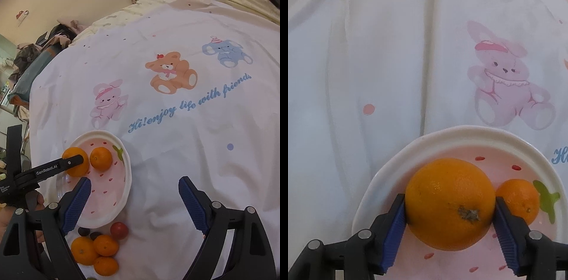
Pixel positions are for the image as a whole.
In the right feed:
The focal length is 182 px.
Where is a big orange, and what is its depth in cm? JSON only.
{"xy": [450, 203], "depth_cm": 9.4}
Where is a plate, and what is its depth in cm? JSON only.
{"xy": [377, 177], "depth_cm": 11.8}
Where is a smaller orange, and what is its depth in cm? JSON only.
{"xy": [519, 200], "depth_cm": 13.4}
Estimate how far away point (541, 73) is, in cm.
20.9
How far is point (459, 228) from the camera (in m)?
0.095
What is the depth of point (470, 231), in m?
0.096
